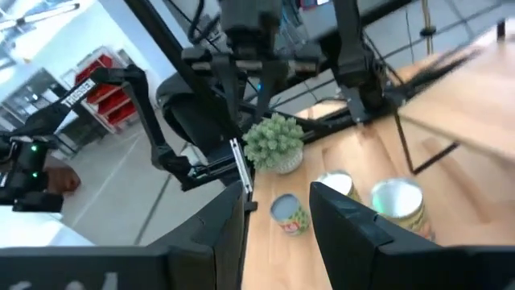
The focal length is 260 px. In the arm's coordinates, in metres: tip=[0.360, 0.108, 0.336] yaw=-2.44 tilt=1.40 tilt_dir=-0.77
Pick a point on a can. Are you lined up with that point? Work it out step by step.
Can: pixel (288, 213)
Where the gripper would land if lowered straight down: below the image
Offset right in the image ≈ -0.104 m
Offset up in the image ≈ 0.277 m
Image right, in the arm's axes = (cos(yaw), sin(yaw)) = (cos(-2.44), sin(-2.44)) = (-0.764, -0.645)
Image up, in the arm's axes = (-sin(yaw), cos(yaw)) = (0.645, -0.764)
Move = offset right * image right + offset up * image up = -0.104 * (-0.764, -0.645) + 0.277 * (0.645, -0.764) = (0.258, -0.145) m
New position = tip + move = (0.360, 0.108) + (0.258, -0.145) = (0.618, -0.037) m
Distance to move = sqrt(0.258^2 + (-0.145)^2) = 0.296 m
Lined up (within 0.02 m)? 0.296 >= 0.02, so no
